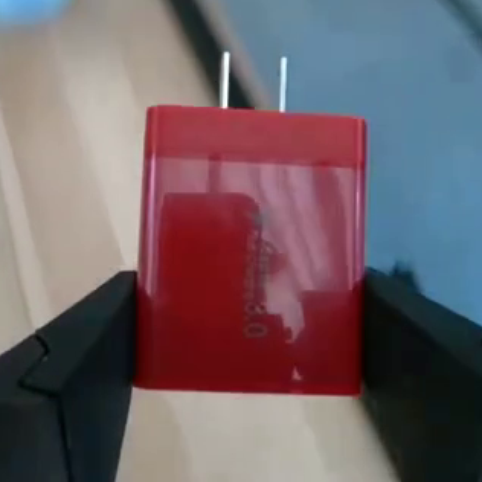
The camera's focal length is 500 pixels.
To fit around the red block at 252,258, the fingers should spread 44mm.
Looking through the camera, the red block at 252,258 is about 96mm away.
